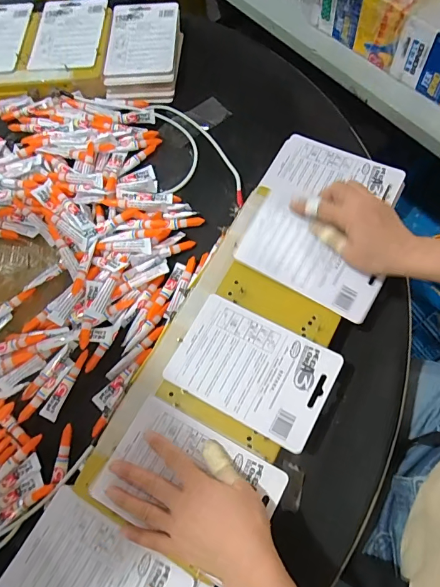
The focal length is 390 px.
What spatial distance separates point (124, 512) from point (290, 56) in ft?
2.33

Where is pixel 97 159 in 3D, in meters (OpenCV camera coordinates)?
(-0.180, -0.197, 0.584)

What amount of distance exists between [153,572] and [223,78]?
65.7 cm

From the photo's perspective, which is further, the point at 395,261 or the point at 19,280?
the point at 19,280

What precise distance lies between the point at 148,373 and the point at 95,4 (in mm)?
643

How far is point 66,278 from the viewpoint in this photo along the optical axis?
50.8cm

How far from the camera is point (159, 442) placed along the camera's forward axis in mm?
379

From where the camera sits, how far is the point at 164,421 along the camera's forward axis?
1.300 feet

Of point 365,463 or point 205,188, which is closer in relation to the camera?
point 365,463

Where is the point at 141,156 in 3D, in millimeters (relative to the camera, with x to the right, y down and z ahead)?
(-115, -200, 581)

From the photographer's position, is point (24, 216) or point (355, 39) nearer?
point (24, 216)

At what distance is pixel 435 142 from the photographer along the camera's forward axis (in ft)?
1.82

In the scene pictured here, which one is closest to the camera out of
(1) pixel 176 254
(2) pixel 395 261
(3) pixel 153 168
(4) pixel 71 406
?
(2) pixel 395 261

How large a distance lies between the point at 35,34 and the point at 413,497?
85.1 centimetres

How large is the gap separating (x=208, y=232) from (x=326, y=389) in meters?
0.26

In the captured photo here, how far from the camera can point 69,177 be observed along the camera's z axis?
0.55 metres

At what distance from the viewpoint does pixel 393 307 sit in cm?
46.7

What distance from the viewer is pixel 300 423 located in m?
0.38

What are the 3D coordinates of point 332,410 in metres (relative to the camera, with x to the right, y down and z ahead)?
(0.125, 0.129, 0.420)

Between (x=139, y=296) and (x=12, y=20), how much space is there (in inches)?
22.29

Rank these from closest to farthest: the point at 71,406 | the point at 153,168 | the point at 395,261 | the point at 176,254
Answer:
the point at 395,261 → the point at 71,406 → the point at 176,254 → the point at 153,168

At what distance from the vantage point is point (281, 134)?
604 millimetres

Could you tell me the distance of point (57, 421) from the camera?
0.44 metres
